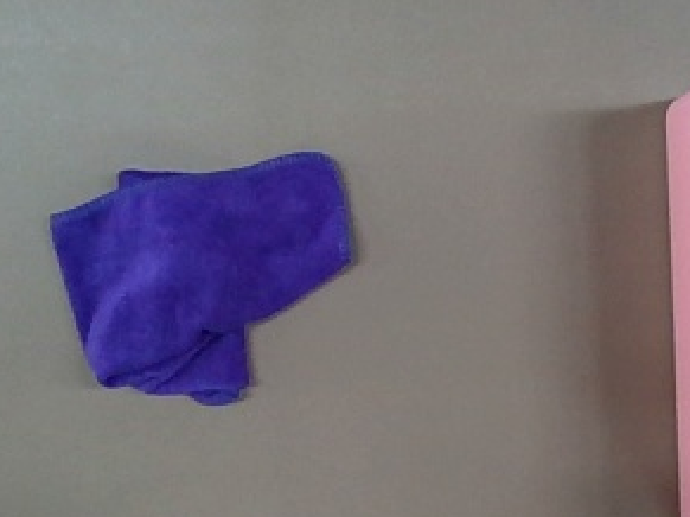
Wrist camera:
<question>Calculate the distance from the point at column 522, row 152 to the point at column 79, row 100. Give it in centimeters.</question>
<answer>27.1 cm</answer>
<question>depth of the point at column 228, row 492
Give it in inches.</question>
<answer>24.0 in</answer>
